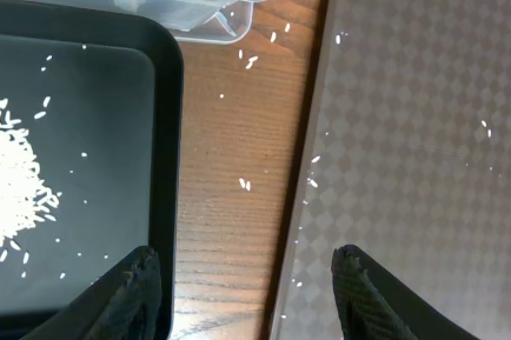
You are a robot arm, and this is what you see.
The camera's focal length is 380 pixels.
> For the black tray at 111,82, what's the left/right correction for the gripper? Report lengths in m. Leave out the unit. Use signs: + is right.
-0.08
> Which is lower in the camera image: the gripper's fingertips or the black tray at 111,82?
the gripper's fingertips
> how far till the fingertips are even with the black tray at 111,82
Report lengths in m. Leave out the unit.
0.14
